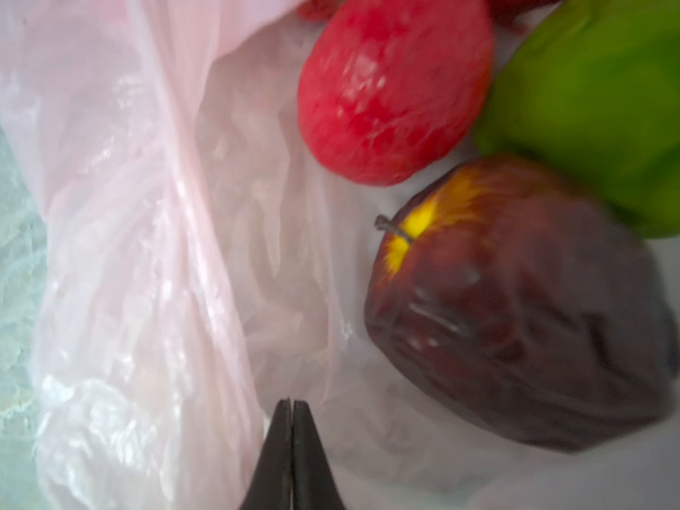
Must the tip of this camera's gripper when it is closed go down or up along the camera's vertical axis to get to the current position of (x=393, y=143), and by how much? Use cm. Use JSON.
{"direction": "up", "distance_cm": 8.0}

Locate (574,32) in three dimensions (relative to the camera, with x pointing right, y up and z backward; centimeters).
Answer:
(6.0, 5.4, -8.4)

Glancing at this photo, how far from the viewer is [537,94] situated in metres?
0.09

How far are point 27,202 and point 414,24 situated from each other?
0.18 m

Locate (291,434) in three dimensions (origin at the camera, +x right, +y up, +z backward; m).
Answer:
(-0.014, -0.045, -0.076)

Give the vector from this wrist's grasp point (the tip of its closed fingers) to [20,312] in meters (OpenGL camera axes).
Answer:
(-0.144, 0.024, -0.025)

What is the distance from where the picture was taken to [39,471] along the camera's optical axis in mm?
121

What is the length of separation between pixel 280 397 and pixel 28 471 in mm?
133

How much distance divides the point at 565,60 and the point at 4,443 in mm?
265

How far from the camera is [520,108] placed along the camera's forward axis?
0.09m

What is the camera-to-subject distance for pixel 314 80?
0.08 metres

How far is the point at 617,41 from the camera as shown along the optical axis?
0.08 meters

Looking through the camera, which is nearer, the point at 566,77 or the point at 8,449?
the point at 566,77

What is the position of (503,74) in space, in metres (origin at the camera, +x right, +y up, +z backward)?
(0.050, 0.052, -0.097)

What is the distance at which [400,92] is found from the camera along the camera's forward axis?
0.08 metres

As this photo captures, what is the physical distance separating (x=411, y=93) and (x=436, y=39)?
0.01 metres

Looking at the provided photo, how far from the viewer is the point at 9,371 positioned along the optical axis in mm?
119

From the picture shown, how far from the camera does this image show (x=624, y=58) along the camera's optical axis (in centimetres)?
7.9

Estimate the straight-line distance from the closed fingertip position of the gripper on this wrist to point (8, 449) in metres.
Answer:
0.16

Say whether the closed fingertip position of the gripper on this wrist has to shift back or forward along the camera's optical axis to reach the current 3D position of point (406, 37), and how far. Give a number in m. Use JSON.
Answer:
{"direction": "back", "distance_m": 0.020}

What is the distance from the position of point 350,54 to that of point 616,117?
2.67 inches

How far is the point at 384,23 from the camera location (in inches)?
2.87

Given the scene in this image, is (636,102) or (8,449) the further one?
(8,449)
